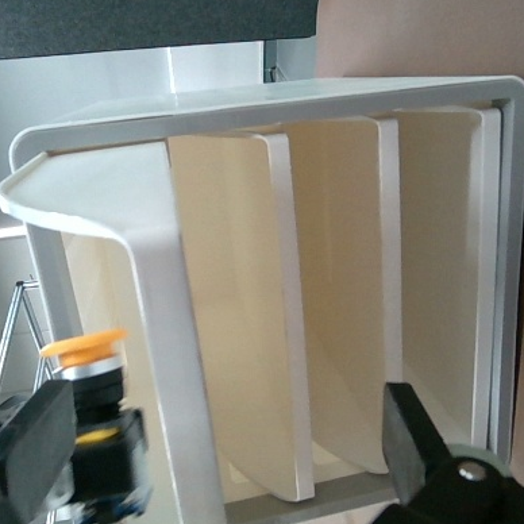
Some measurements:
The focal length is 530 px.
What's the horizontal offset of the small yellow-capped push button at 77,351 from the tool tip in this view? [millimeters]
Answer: left by 90 mm
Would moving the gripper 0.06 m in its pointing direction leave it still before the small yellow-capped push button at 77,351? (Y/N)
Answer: Y
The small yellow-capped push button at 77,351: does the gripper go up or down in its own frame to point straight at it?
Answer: down
